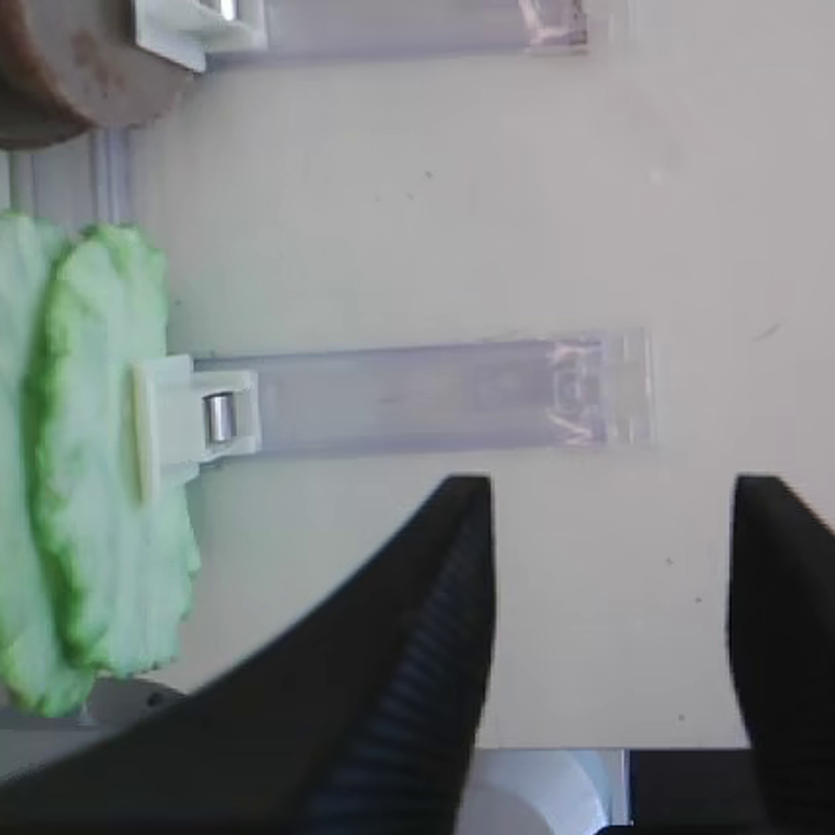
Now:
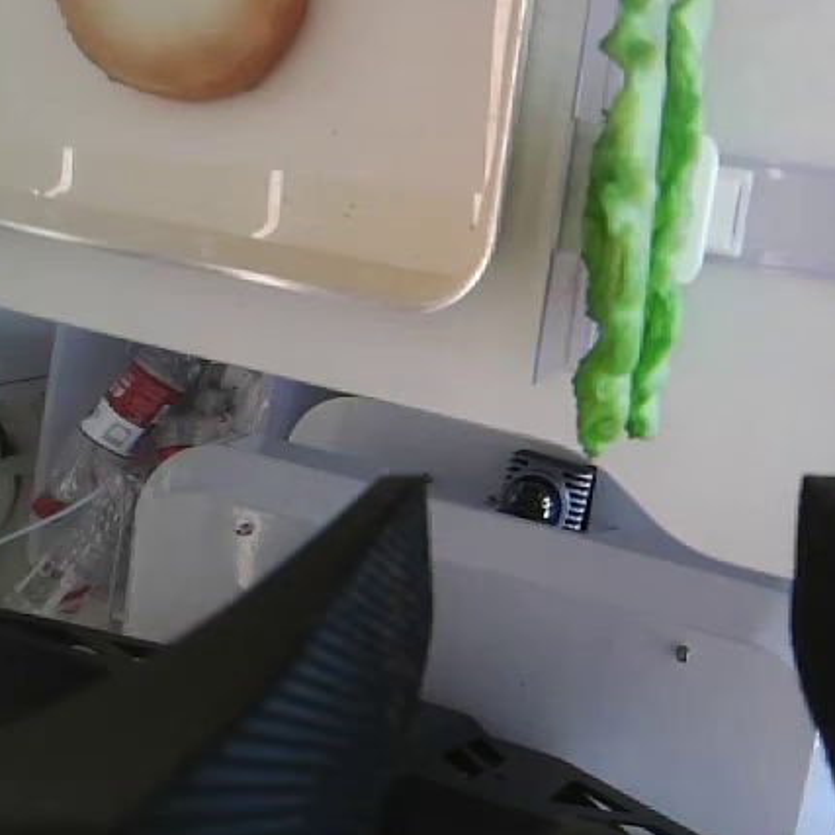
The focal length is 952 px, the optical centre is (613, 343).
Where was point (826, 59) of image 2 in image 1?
[295, 256]
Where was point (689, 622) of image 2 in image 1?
hidden
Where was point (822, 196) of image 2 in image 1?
[322, 379]
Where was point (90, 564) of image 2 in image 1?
out of view
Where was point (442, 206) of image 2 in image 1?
out of view
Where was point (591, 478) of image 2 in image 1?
hidden
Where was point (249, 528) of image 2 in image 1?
out of view
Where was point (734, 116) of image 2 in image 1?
[224, 322]
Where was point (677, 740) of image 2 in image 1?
out of view
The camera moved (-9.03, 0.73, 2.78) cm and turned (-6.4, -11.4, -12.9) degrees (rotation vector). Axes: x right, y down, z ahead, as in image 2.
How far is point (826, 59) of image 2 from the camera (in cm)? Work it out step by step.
Match in image 1: (295, 256)
Lens distortion: small
Corrected for the turn = (295, 256) rotated by (6.4, 11.4, 12.9) degrees = (528, 107)
Shift in x = 528 - 826 = -298 px
Pixels from centre = 528 - 613 = -85 px
Depth = (focal length × move right - pixels from centre × move ahead) / shift = (952 × (-9.03) - (-85) × 2.78) / (-298) = (-8596.56 - (-236.3)) / (-298) = -8360.26 / (-298) = 28.1 cm
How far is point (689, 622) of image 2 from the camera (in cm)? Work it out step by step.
Match in image 1: hidden, so can't triangulate
Estimated depth ≈ 55.9 cm
